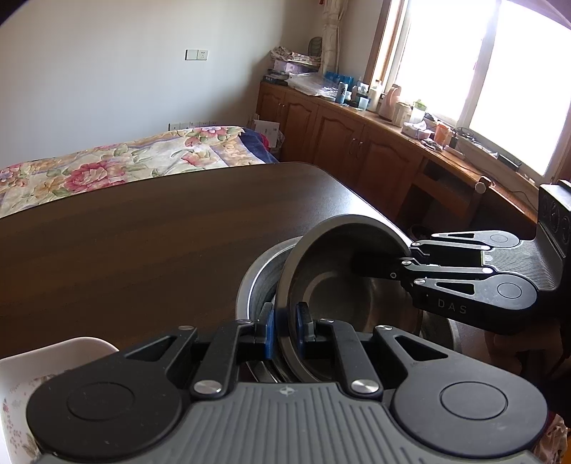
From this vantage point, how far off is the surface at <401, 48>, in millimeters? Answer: The z-distance from the camera to the surface at <401, 48> is 1398 millimeters.
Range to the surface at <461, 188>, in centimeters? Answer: The surface at <461, 188> lies at roughly 108.6 centimeters from the camera.
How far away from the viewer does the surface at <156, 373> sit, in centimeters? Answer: The camera sees the surface at <156, 373> at a depth of 6.1 centimeters.
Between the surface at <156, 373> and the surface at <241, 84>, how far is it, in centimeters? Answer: A string stretched from the surface at <241, 84> to the surface at <156, 373> would measure 234.8 centimeters.
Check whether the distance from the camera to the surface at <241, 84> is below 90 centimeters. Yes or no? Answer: no
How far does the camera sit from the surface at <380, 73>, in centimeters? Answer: Measured from the camera, the surface at <380, 73> is 156.4 centimeters away.
